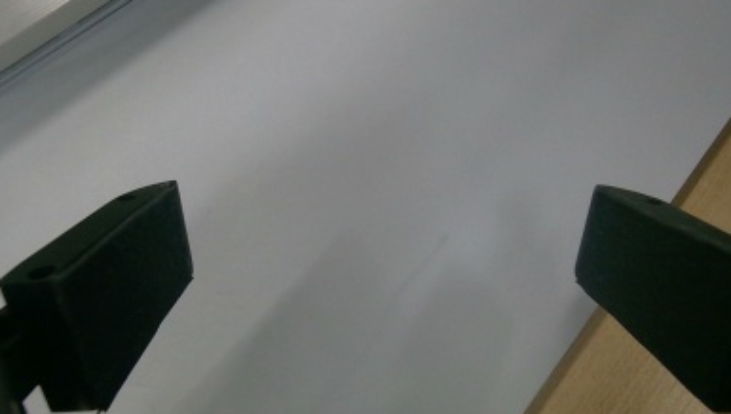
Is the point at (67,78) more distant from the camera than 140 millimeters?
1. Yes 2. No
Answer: 1
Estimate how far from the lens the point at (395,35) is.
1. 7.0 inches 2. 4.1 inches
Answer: 1
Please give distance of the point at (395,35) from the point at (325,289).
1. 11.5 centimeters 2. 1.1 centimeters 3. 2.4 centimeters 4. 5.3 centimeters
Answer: 1
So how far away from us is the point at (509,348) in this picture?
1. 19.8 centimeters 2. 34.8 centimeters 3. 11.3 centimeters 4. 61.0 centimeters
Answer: 3
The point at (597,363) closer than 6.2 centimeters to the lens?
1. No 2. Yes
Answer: 1
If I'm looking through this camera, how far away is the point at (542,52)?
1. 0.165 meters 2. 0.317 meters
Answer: 1
